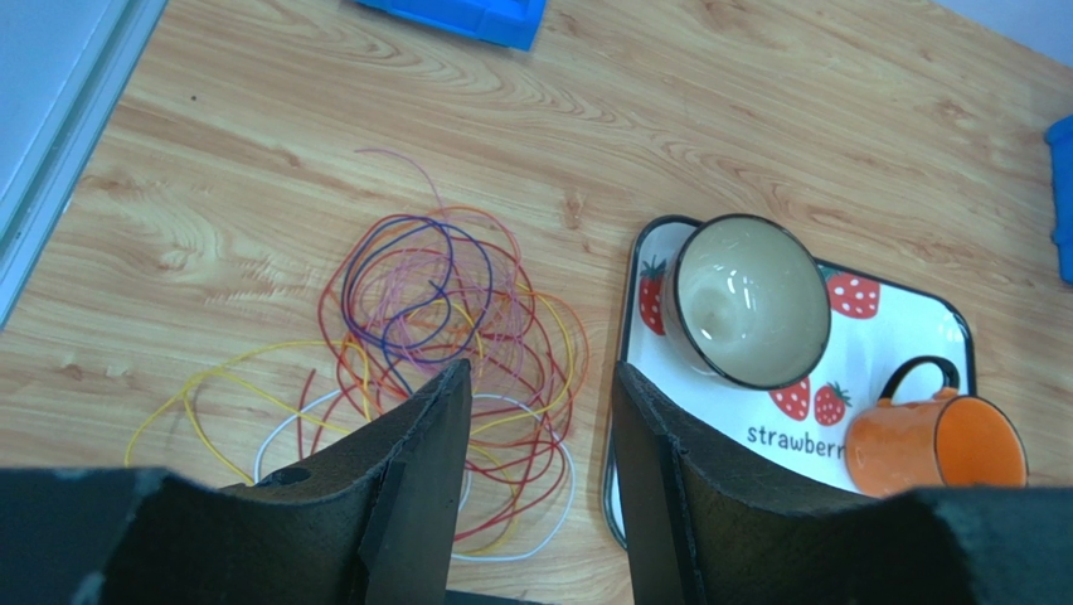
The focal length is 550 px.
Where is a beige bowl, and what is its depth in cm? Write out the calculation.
Location: (747, 303)
Edges: (720, 375), (779, 226)
Size in pixels = sqrt((779 - 720)**2 + (375 - 226)**2) = 160 px
Real size ~ 12.0 cm
Distance = focal length * real size / size in pixels = 550 * 12.0 / 160 = 41.2 cm
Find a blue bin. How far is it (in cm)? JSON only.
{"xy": [508, 32], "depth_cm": 41.9}
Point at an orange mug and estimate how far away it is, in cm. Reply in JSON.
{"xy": [959, 456], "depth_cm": 41.9}
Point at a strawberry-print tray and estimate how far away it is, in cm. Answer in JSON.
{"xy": [896, 324], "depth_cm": 50.6}
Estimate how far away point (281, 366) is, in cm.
35.0
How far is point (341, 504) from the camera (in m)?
0.056
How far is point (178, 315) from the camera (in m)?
0.339
